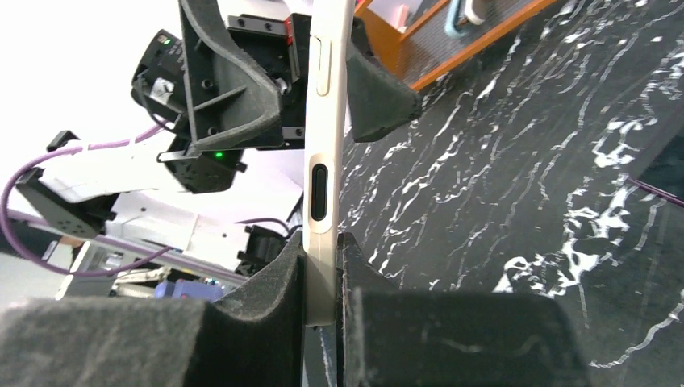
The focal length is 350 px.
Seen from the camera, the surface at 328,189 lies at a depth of 11.7 cm.
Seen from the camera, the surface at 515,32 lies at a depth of 42.1 cm.
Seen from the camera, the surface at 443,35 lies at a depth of 55.2 cm.
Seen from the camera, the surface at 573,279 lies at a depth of 25.2 cm.
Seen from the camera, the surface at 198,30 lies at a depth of 19.9 cm.
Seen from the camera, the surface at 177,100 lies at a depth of 29.0 cm.
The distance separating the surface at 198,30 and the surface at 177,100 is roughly 10.7 cm.
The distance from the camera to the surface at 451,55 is 50.4 cm.
